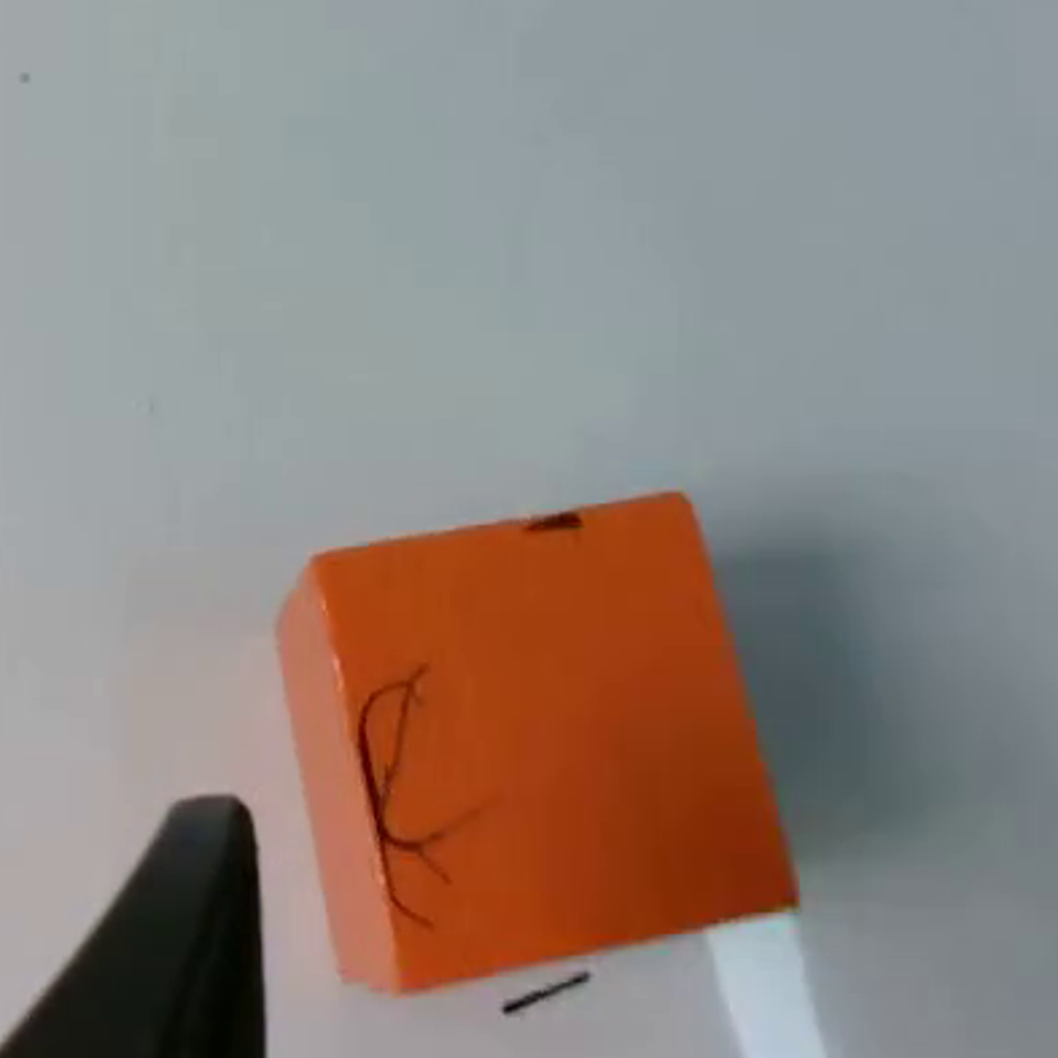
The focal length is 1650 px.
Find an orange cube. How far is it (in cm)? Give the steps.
Pixel: (537, 782)
Opposite edges: (481, 525), (573, 954)
Size in the image = √((573 - 481)² + (954 - 525)²) = 439 px
Real size ≈ 5.1 cm
Depth = focal length · real size / size in the image = 1650 · 5.1 / 439 = 19.2 cm
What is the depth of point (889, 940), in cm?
25.5
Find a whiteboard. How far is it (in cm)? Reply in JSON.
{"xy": [292, 162], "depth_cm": 28.1}
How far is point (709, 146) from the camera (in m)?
0.296
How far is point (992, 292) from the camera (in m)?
0.297
